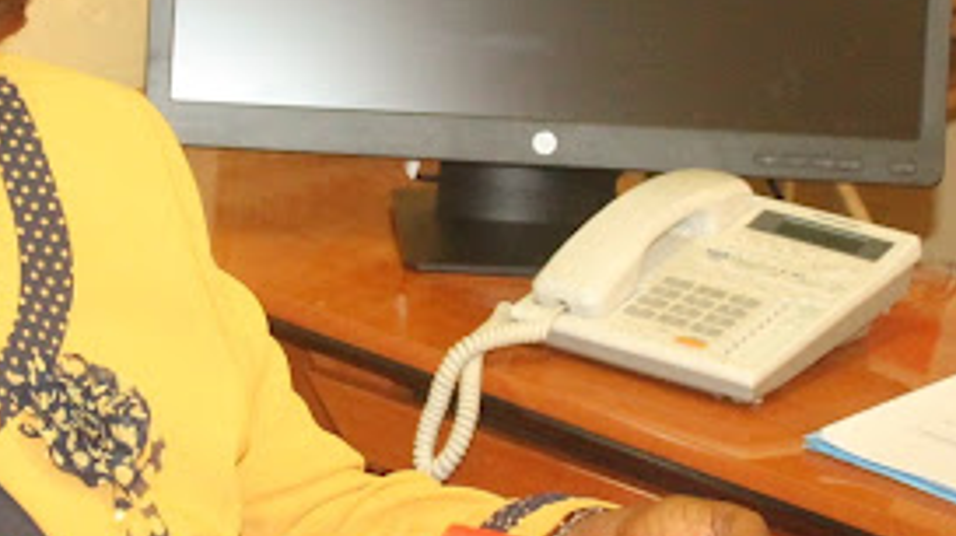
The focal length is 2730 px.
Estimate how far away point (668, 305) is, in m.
1.989
